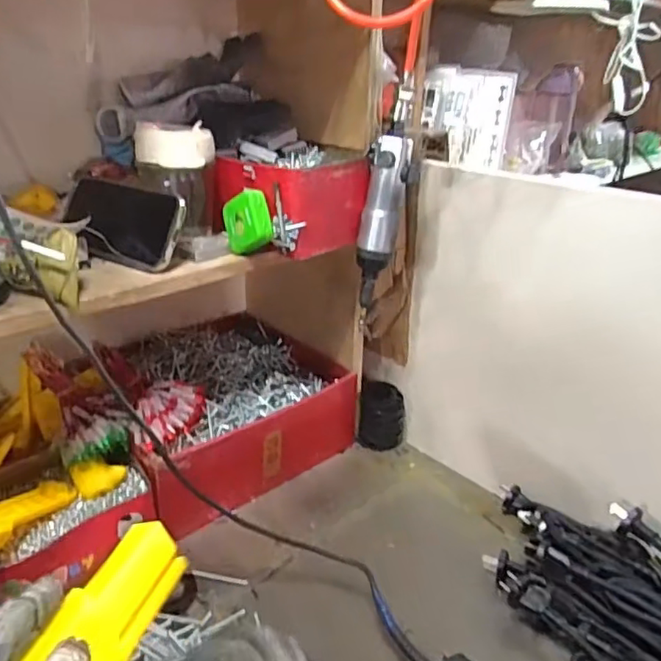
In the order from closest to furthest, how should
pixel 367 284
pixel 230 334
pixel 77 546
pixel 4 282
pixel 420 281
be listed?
pixel 4 282, pixel 77 546, pixel 367 284, pixel 420 281, pixel 230 334

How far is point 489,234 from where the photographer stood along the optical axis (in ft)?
2.07

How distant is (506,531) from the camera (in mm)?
685

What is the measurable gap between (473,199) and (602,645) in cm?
42.9

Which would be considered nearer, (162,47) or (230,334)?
(162,47)

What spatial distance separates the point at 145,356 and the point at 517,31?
2.529ft

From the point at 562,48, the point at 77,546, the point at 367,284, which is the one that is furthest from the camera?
the point at 562,48

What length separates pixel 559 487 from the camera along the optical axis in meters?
0.68

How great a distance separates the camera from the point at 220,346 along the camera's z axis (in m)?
0.82

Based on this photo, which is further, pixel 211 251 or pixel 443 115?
pixel 443 115

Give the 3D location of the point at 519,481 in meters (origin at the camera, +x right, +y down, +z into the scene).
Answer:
(0.220, 0.176, 0.710)

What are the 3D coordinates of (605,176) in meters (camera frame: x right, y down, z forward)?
(0.487, -0.275, 1.059)

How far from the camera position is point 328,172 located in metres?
0.58

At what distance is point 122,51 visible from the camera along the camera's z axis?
64.1 centimetres

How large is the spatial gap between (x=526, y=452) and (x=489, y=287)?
7.70 inches

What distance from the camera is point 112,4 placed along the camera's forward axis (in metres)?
0.60

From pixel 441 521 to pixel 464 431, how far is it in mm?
116

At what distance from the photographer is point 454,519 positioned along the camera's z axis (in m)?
0.69

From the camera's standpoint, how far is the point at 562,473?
664 millimetres

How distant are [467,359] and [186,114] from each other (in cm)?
43.7

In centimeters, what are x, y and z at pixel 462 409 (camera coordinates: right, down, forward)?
(15.9, 9.5, 72.7)

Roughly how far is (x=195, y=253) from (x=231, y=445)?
219 millimetres
